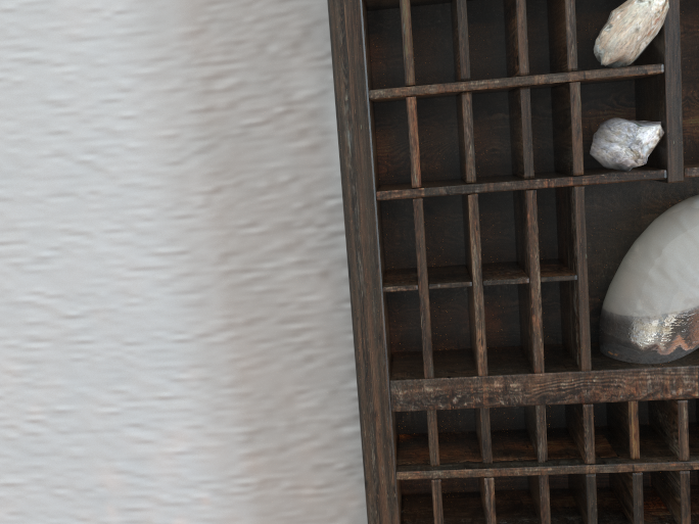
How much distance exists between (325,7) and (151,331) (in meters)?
0.19

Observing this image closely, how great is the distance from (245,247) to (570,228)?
16cm

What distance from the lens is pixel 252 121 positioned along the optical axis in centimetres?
46

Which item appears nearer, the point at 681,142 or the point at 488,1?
the point at 681,142

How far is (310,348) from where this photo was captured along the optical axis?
1.53ft

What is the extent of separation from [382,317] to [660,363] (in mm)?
120

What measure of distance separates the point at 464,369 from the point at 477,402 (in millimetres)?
18

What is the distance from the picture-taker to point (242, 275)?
18.4 inches

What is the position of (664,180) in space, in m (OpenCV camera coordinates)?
(0.13, -0.03, 0.38)

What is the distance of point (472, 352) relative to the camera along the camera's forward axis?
431mm

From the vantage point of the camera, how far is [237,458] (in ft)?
1.56

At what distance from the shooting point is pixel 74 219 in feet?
1.54

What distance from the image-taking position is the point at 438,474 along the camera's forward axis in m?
0.41

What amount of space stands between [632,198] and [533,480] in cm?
14

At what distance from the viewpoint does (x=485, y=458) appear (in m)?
0.41

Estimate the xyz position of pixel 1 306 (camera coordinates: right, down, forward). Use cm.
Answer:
(-19, 2, 48)

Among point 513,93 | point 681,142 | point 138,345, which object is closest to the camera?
point 681,142

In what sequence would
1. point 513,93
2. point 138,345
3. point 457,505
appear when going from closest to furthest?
1. point 513,93
2. point 457,505
3. point 138,345

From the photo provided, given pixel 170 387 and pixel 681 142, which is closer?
pixel 681 142

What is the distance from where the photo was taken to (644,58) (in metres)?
0.40

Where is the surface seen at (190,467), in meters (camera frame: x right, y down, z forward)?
(-0.08, 0.11, 0.48)

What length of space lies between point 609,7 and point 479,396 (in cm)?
19

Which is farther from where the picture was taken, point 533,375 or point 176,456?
point 176,456
